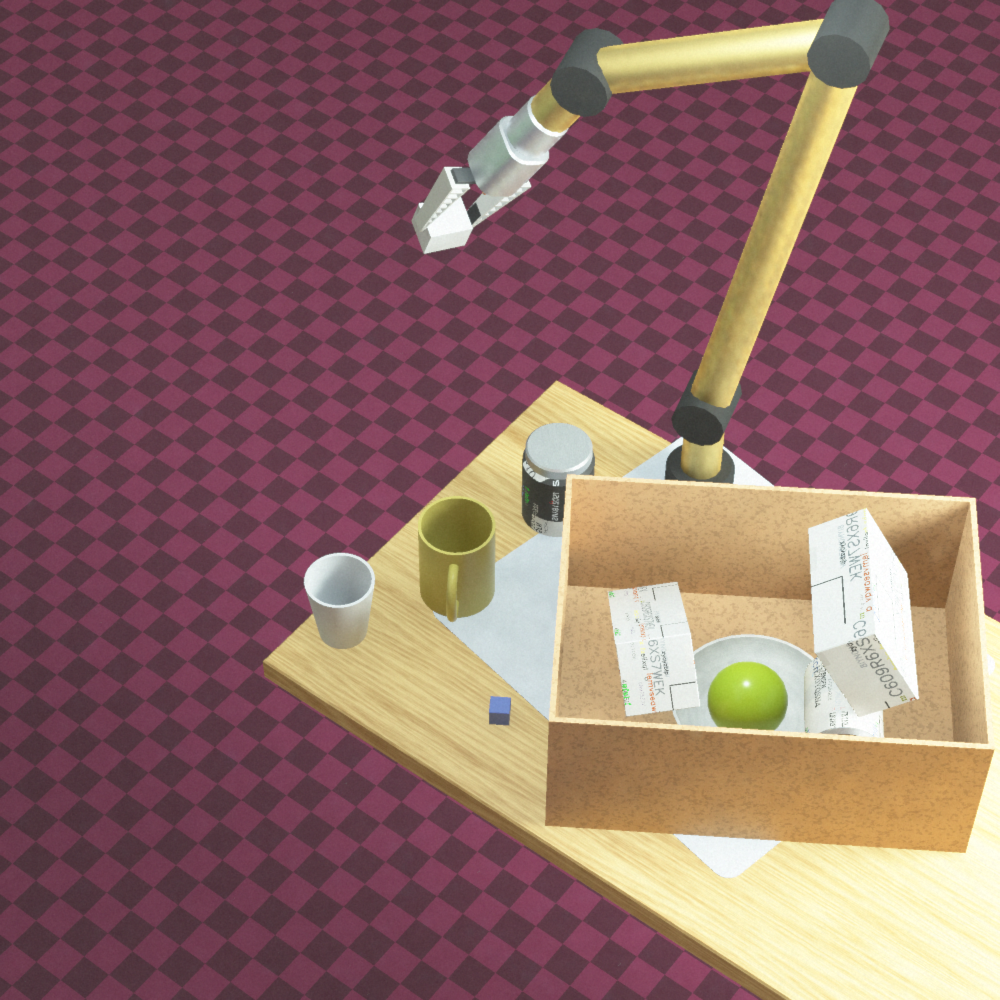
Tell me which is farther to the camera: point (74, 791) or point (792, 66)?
point (74, 791)

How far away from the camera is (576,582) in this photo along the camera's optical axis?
8.032ft

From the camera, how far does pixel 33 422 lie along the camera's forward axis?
11.954ft

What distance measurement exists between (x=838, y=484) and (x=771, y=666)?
1.24 metres

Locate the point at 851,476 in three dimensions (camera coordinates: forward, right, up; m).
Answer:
(3.579, 0.532, 0.036)

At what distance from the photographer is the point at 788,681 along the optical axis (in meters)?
2.36

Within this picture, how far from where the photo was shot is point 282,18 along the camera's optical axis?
430.9cm

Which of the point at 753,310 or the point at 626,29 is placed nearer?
the point at 753,310

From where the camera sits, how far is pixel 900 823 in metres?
2.21

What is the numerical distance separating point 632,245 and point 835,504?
164.6 cm

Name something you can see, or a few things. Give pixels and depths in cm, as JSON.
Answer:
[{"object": "box", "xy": [862, 614], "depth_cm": 214.6}, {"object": "block", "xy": [445, 229], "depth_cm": 238.9}]

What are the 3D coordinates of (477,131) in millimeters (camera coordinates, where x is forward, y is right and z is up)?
(4103, -39, 639)

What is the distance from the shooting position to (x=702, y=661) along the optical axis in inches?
92.82

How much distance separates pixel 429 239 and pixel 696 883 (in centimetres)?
69.4

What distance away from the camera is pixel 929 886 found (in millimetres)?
2221

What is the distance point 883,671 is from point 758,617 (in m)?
0.29

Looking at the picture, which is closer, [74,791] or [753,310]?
[753,310]

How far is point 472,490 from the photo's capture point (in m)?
2.54
